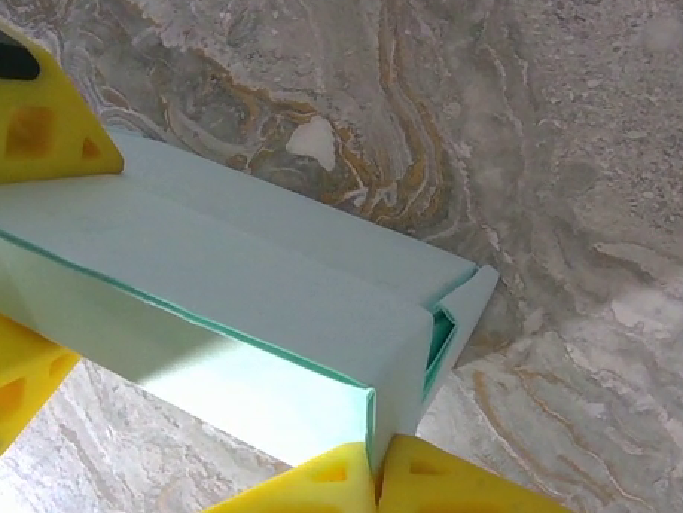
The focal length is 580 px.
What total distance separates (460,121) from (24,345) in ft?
0.501

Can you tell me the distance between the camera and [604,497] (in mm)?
192

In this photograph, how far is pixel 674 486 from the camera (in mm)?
186

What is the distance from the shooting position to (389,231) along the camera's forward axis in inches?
7.97

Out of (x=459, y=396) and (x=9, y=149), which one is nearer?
(x=9, y=149)

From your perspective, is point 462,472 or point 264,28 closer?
point 462,472

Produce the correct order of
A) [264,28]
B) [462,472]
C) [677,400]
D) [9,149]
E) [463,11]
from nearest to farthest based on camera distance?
[462,472] → [9,149] → [677,400] → [463,11] → [264,28]

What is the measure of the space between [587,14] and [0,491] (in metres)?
0.316

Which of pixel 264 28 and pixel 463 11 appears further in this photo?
pixel 264 28

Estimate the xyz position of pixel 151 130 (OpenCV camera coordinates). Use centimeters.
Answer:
(-8.0, -5.3, 24.8)

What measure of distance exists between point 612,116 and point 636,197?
28mm

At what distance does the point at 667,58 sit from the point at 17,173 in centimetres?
19.2

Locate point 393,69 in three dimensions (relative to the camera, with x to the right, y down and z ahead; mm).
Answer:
(19, -70, 215)

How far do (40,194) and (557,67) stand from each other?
165 mm

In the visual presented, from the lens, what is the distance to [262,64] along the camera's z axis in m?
0.232

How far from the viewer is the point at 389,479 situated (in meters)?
0.078

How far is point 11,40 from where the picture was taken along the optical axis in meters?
0.103

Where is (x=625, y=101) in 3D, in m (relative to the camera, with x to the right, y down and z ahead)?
(0.096, -0.052, 0.190)

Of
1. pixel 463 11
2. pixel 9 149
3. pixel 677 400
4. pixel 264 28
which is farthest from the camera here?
pixel 264 28

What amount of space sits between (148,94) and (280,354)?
20.0 centimetres

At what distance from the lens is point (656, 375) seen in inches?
7.38

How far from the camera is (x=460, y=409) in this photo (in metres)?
0.208

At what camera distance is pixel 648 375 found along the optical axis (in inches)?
7.41
